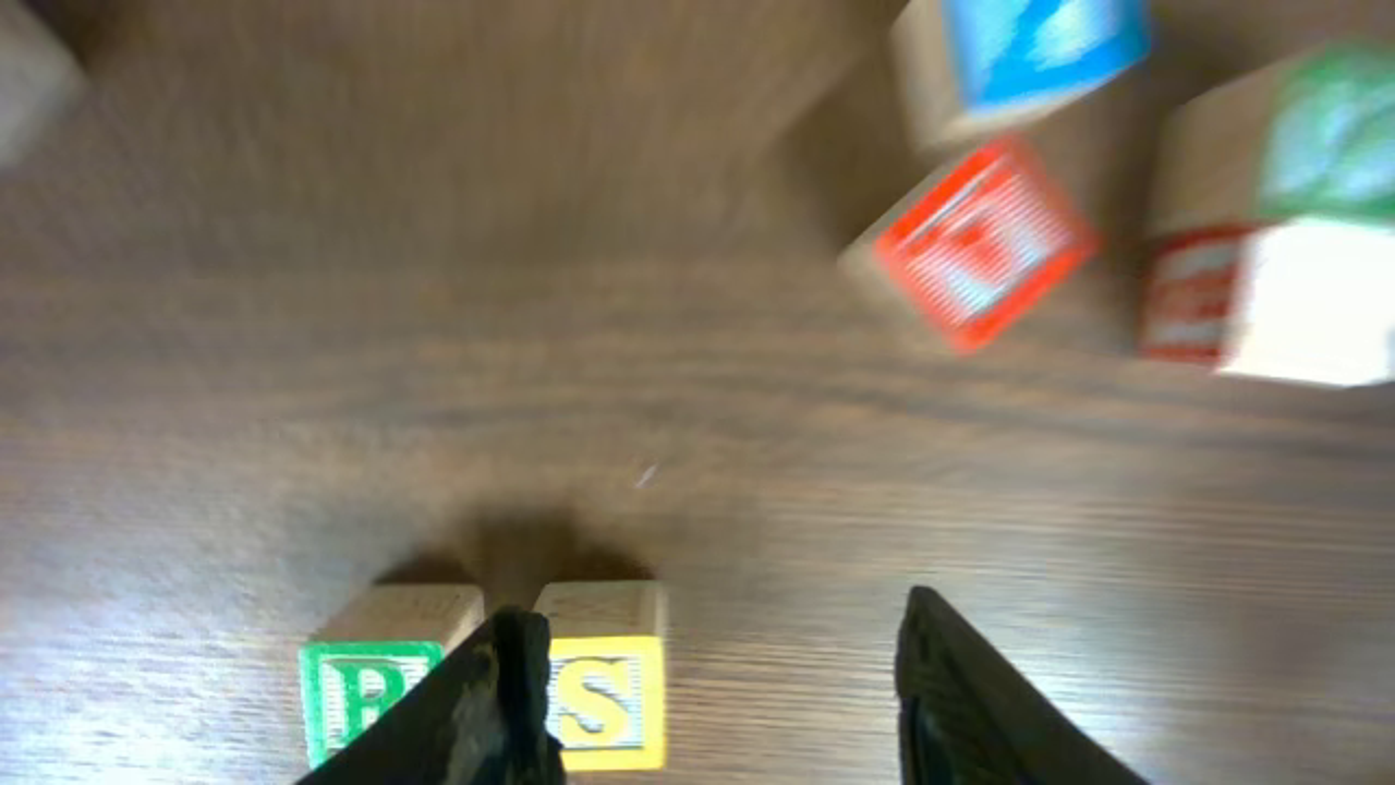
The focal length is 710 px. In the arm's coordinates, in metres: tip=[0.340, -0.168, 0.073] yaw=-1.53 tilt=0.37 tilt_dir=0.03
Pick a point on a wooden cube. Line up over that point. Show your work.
Wooden cube: at (395, 633)
Spot straight below the gripper: (691, 501)
Error right in the image: about -0.064 m
Error up in the image: about -0.024 m
Image right, in the arm's axes = (cos(yaw), sin(yaw)) = (cos(-1.53), sin(-1.53)) = (0.041, -0.999)
Image up, in the arm's axes = (-sin(yaw), cos(yaw)) = (0.999, 0.041)
Move = error right * image right + error up * image up = -0.064 * (0.041, -0.999) + (-0.024) * (0.999, 0.041) = (-0.027, 0.063) m
Target = tip + move = (0.340, -0.168) + (-0.027, 0.063) = (0.313, -0.105) m
Distance to move = sqrt((-0.027)^2 + 0.063^2) = 0.069 m
Lined up already (within 0.02 m)? 0.069 >= 0.02, so no
